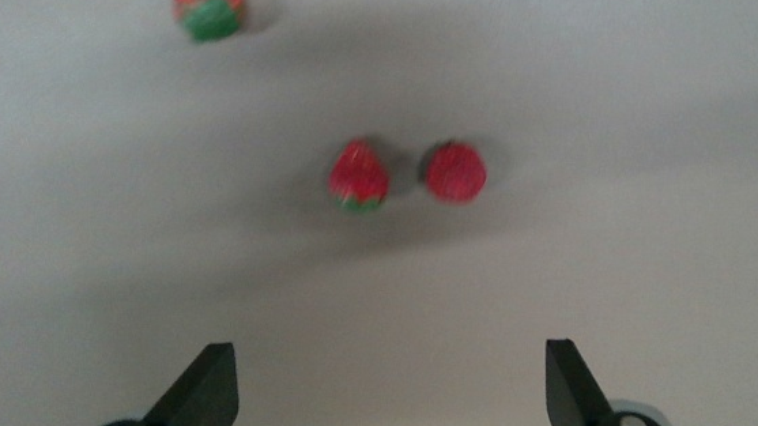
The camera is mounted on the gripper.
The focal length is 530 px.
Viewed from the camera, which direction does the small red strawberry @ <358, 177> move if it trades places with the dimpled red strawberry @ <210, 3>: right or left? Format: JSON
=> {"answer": "left"}
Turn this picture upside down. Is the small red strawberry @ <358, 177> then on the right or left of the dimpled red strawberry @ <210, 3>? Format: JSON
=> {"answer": "left"}
